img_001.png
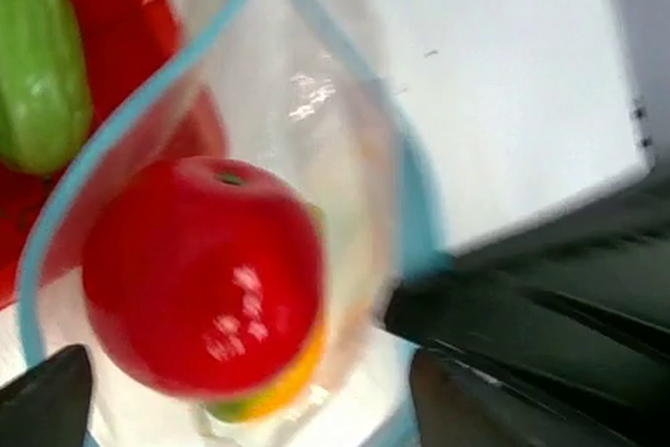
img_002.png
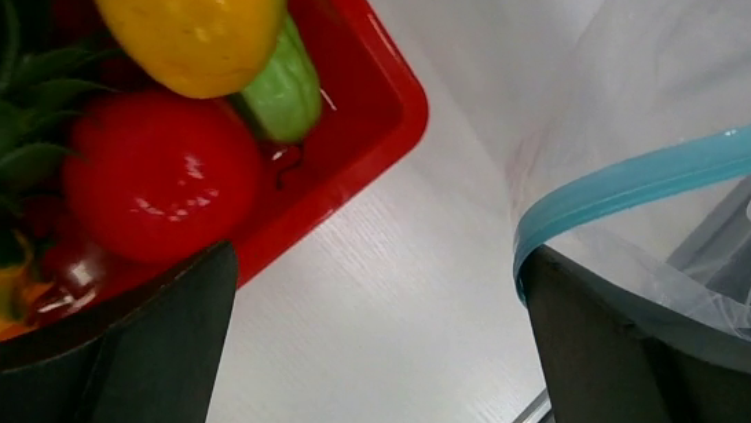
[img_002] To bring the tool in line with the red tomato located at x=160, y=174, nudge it left.
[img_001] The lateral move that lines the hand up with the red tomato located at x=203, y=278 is 1.2 cm to the left.
